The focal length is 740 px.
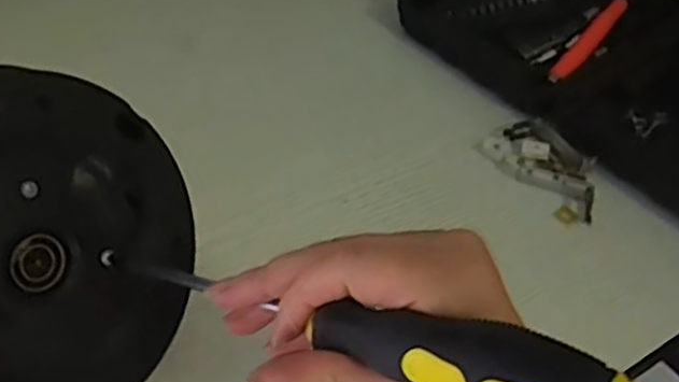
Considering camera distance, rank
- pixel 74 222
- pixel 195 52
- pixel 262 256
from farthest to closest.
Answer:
pixel 195 52, pixel 262 256, pixel 74 222

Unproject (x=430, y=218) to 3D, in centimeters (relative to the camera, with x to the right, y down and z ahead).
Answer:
(6.2, 1.9, 49.9)

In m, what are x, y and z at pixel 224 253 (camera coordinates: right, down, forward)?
(-0.076, 0.042, 0.490)

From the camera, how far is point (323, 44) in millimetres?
617

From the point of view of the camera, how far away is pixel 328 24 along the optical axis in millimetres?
645

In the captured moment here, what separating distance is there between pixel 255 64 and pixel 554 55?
0.781 ft

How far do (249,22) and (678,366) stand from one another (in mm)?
453

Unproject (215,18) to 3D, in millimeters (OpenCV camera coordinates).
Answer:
(-104, -144, 650)

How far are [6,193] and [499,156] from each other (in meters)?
0.35

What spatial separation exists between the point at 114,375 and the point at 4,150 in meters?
0.11

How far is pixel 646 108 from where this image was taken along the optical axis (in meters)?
0.57

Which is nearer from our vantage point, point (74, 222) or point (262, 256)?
point (74, 222)

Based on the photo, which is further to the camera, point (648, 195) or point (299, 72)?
point (299, 72)

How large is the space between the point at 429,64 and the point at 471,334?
0.43 m

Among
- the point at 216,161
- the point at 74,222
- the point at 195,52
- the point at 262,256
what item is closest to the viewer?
the point at 74,222

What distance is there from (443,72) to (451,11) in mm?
71

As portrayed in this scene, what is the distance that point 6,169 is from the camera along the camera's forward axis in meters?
0.29

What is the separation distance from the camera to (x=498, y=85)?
0.59 m

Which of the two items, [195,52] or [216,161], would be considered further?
[195,52]

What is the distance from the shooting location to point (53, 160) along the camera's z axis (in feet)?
1.02

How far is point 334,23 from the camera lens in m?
0.65

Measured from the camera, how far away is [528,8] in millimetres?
645

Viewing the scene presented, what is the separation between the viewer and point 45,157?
1.009ft
